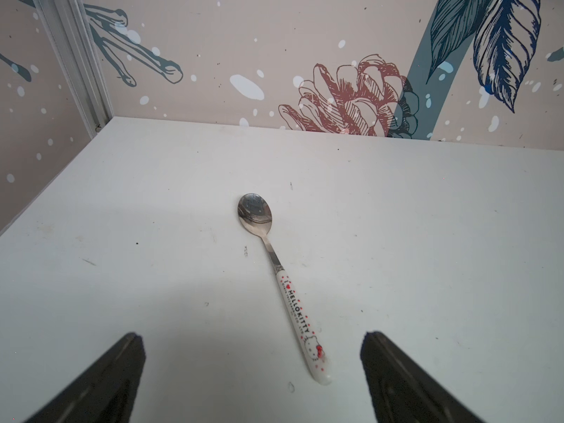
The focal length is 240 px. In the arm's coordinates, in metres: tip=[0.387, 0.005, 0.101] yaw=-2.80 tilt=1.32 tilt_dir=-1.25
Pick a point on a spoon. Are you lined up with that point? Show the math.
Spoon: at (255, 213)
Going straight down, the gripper lands at: (245, 399)
Offset right in the image ~ 0.005 m
Offset up in the image ~ 0.145 m
Image right, in the arm's axes = (cos(yaw), sin(yaw)) = (cos(-2.80), sin(-2.80)) = (-0.942, -0.335)
Image up, in the arm's axes = (-sin(yaw), cos(yaw)) = (0.335, -0.942)
Move = offset right * image right + offset up * image up = 0.005 * (-0.942, -0.335) + 0.145 * (0.335, -0.942) = (0.044, -0.138) m
Target = tip + move = (0.387, 0.005) + (0.044, -0.138) = (0.431, -0.133) m
Distance to move = sqrt(0.044**2 + (-0.138)**2) = 0.145 m
Lined up (within 0.02 m)? 0.145 >= 0.02, so no
